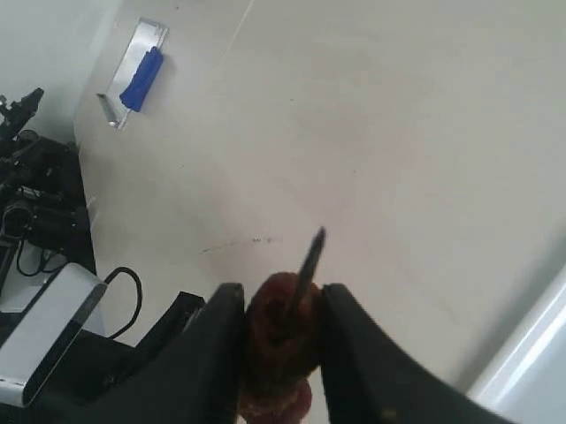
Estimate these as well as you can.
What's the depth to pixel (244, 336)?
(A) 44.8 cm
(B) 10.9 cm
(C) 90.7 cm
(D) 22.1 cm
B
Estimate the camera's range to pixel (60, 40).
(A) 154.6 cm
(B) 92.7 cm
A
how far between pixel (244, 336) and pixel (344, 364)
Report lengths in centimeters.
3.0 cm
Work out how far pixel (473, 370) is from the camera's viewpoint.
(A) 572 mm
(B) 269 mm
B
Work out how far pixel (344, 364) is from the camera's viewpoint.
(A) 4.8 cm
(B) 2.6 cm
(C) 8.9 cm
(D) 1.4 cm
C
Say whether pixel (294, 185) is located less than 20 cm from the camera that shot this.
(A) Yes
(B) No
B
